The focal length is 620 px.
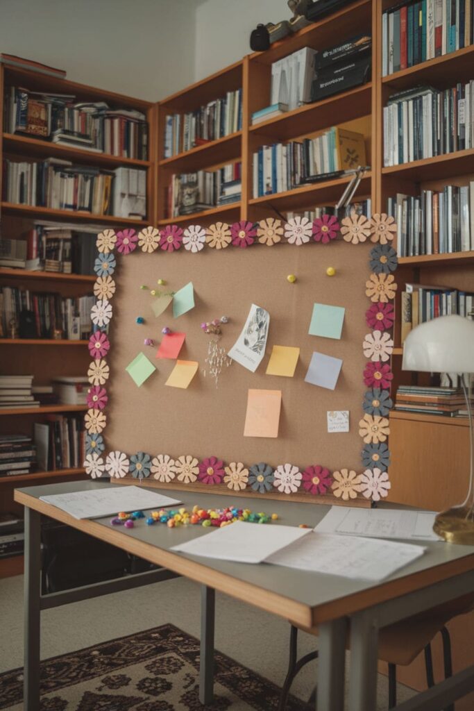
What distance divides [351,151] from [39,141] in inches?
63.0

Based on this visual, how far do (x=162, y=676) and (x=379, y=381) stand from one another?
1.37 meters

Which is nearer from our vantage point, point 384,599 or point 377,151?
point 384,599

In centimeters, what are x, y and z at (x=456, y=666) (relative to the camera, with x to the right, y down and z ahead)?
(69, 97, 195)

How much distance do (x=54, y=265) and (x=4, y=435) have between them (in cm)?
93

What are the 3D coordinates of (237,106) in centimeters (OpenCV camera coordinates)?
(0, -129, 324)

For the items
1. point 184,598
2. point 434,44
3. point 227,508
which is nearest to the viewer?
point 227,508

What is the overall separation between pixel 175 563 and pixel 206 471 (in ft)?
1.65

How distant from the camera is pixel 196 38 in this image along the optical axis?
397cm

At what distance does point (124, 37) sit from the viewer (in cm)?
371

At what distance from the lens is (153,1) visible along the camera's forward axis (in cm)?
379

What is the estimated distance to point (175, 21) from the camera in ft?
12.8

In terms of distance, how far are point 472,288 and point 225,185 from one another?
1.45m

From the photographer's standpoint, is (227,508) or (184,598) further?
(184,598)

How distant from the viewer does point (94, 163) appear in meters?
3.59

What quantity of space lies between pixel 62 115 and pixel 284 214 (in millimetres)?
1311

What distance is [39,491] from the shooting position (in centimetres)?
162

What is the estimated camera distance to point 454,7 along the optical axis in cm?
222

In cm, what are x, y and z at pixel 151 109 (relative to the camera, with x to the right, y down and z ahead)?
(-50, -144, 366)

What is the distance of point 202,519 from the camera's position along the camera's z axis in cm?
135

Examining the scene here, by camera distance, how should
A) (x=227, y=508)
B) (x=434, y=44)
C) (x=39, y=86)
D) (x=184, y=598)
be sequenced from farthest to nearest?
(x=39, y=86) > (x=184, y=598) > (x=434, y=44) > (x=227, y=508)

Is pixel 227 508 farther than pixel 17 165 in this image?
No

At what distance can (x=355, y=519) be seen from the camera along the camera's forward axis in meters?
1.35
